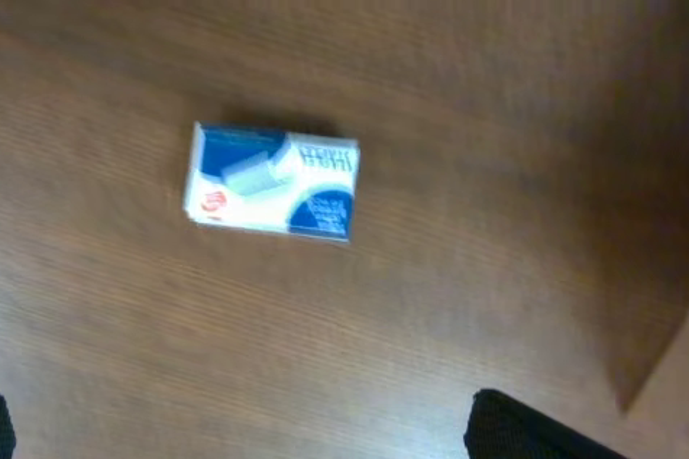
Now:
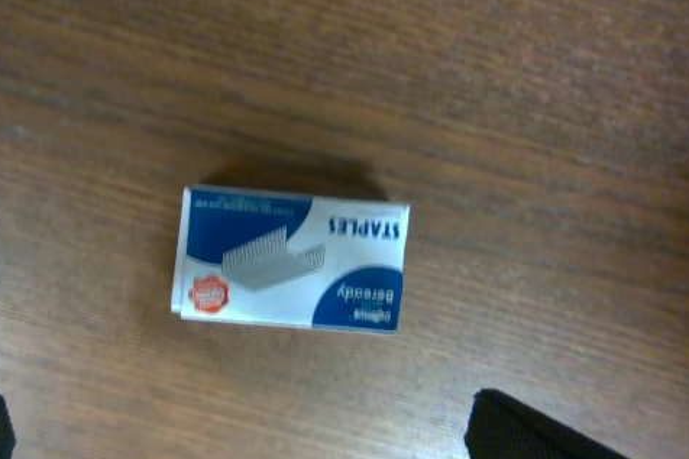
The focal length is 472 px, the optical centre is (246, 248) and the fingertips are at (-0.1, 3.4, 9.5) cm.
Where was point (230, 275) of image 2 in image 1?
[228, 186]
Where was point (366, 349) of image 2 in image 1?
[329, 255]
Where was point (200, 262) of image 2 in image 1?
[206, 175]
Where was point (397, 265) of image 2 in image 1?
[350, 186]
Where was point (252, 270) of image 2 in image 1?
[244, 183]
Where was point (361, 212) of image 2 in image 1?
[323, 144]
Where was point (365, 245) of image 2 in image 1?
[326, 168]
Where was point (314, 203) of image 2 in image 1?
[289, 135]
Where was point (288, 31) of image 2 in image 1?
[277, 18]
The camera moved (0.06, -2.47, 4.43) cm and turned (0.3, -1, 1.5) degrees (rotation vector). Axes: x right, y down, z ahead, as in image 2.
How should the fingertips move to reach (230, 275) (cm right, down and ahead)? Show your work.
Match in image 1: (228, 186)
Lens distortion: small
Without the rotation = (228, 186) rotated by (-0.3, 1, -1.5) degrees = (235, 189)
Parallax in y = 189 - 275 = -86 px
Pixels from centre = 189 - 248 = -59 px
Depth = (focal length * move down - pixels from centre * move ahead) / parallax = (472 * (-2.47) - (-59) * 4.43) / (-86) = (-1165.84 - (-261.37)) / (-86) = -904.47 / (-86) = 10.5 cm
Right of the camera = (x - centre x) * depth / focal length = (230 - 246) * 10.5 / 472 = -0.4 cm
Down from the camera = (y - centre y) * depth / focal length = (275 - 248) * 10.5 / 472 = 0.6 cm
From the fingertips = (right, down, depth) - fingertips = (-0.4, 0.6, 10.5) - (-0.1, 3.4, 9.5) = (-0.3, -2.8, 1.0) cm
Is that point where the fingertips would close? no
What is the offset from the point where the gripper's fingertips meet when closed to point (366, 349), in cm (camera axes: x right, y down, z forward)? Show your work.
Match in image 1: (329, 255)
Lens distortion: small
Without the rotation = (329, 255) rotated by (-0.3, 1, -1.5) degrees = (338, 255)
Parallax in y = 255 - 349 = -94 px
Pixels from centre = 255 - 248 = 7 px
Depth = (focal length * move down - pixels from centre * move ahead) / parallax = (472 * (-2.47) - 7 * 4.43) / (-94) = (-1165.84 - 31.01) / (-94) = -1196.85 / (-94) = 12.7 cm
Right of the camera = (x - centre x) * depth / focal length = (366 - 246) * 12.7 / 472 = 3.2 cm
Down from the camera = (y - centre y) * depth / focal length = (349 - 248) * 12.7 / 472 = 2.7 cm
From the fingertips = (right, down, depth) - fingertips = (3.2, 2.7, 12.7) - (-0.1, 3.4, 9.5) = (3.3, -0.7, 3.2) cm
Is that point where the fingertips would close? no
